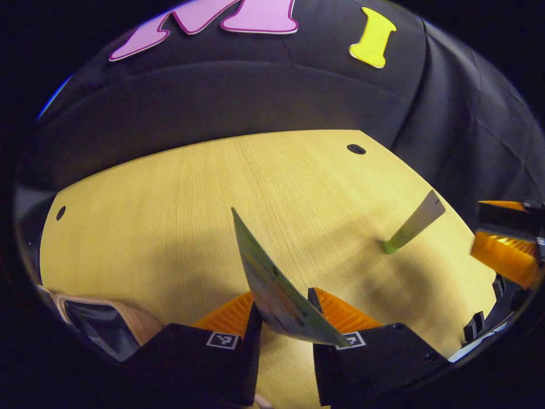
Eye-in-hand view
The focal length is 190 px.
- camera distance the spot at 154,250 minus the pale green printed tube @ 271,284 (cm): 14.3
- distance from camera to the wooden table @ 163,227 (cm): 24.8
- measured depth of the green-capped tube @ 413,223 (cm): 17.3
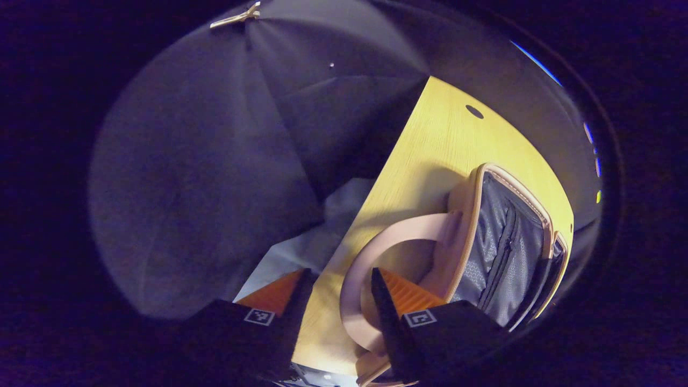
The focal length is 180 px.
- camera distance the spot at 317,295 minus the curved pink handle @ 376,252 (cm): 2.4
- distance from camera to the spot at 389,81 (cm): 37.8
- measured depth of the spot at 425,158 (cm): 20.9
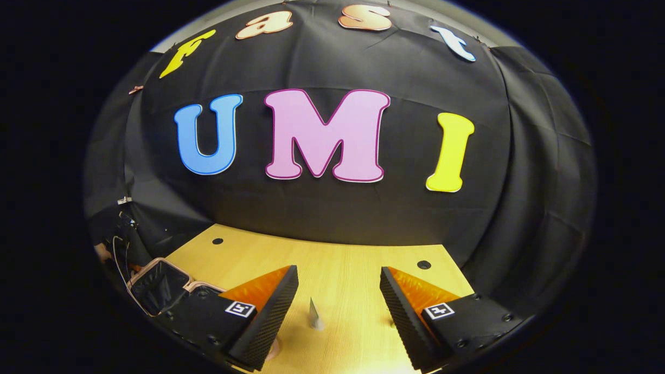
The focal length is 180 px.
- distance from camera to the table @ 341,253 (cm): 61.4
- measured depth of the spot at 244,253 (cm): 57.0
